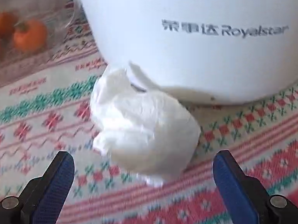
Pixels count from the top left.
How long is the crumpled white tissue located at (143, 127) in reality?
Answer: It's 7.2 centimetres long.
